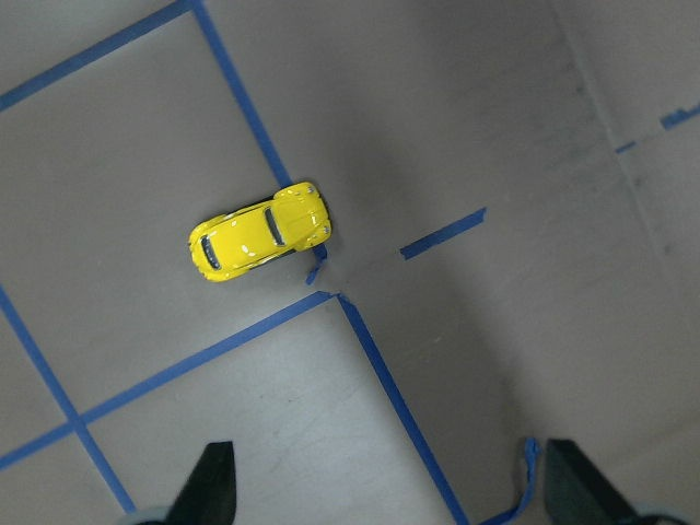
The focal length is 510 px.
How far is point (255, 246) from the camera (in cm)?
36.2
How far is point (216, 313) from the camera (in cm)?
40.4
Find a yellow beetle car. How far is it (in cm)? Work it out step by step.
Position in the image: (238, 241)
Endpoints: (193, 261), (325, 206)
Size in the image = √((325 - 193)² + (261 - 206)²) = 143 px
Actual size ≈ 10.6 cm
Distance = focal length · actual size / size in the image = 510 · 10.6 / 143 = 37.8 cm
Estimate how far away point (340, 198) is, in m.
0.394
